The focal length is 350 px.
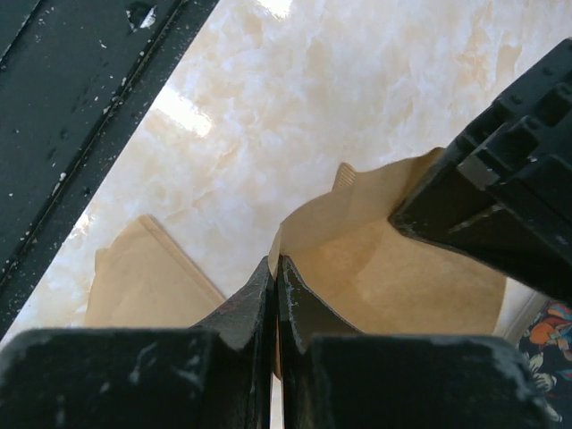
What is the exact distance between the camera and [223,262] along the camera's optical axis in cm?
29.0

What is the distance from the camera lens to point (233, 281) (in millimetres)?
296

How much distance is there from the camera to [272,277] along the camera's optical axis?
11.8 centimetres

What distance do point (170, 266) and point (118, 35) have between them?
167 millimetres

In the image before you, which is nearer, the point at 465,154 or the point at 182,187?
the point at 465,154

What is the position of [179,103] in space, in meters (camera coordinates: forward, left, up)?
(0.254, 0.078, 0.083)

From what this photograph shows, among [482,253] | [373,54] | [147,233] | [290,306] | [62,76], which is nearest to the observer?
[290,306]

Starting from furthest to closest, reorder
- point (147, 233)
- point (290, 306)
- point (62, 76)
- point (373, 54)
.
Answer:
point (373, 54) > point (147, 233) > point (62, 76) > point (290, 306)

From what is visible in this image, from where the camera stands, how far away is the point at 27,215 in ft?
0.771

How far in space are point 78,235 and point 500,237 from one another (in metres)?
0.259

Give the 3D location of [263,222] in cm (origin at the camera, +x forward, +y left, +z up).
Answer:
(29.4, 1.9, -0.5)

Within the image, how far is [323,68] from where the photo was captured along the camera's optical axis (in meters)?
0.283

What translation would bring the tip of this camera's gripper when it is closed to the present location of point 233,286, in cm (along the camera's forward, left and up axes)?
(14.8, 4.0, -3.8)

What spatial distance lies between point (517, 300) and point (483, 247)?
35.7 centimetres

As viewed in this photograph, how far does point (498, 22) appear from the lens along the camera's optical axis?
327mm

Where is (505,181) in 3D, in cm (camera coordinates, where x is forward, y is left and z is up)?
(9.1, -5.8, 0.9)

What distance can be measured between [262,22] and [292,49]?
0.097ft

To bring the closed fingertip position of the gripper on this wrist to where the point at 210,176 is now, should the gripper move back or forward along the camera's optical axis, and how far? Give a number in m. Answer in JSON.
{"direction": "forward", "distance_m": 0.123}

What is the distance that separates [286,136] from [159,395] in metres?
0.267

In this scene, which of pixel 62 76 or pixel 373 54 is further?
pixel 373 54

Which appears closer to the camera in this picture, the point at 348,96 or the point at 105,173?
the point at 105,173

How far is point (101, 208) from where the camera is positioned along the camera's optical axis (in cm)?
25.1

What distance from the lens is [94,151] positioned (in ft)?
0.795

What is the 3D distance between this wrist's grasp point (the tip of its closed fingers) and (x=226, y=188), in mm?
142

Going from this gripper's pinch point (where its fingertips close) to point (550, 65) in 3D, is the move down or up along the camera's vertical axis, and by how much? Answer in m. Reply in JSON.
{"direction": "up", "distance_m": 0.065}

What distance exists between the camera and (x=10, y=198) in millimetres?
229

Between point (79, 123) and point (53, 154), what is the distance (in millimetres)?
27
